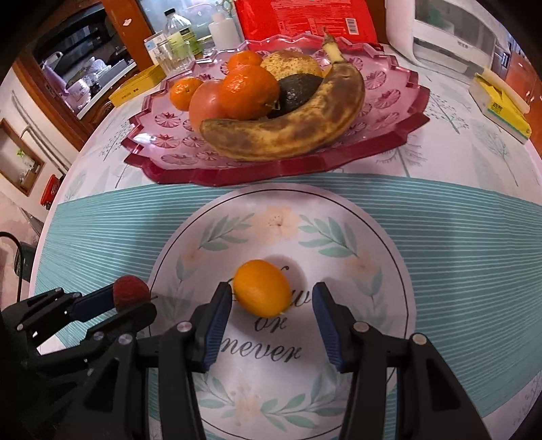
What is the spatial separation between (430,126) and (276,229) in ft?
0.738

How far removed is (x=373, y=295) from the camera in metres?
0.119

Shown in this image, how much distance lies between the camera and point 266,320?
0.126 metres

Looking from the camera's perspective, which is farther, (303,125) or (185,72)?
(185,72)

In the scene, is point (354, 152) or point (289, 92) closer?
point (354, 152)

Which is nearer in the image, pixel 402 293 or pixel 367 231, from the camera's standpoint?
pixel 402 293

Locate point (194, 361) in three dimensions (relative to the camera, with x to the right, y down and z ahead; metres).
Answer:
(-0.029, 0.048, 0.063)

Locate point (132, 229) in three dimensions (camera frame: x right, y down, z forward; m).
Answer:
(-0.143, -0.003, 0.179)

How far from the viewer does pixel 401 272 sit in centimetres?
12.0

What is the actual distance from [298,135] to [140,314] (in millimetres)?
157

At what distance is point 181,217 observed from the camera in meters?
0.171

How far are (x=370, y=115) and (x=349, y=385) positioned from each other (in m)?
0.206

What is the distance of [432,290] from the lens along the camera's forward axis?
11.0 centimetres

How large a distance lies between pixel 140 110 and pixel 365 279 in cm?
48.9

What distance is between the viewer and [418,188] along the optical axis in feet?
0.466

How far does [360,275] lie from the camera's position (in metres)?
0.126

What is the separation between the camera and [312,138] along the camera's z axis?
0.123 meters
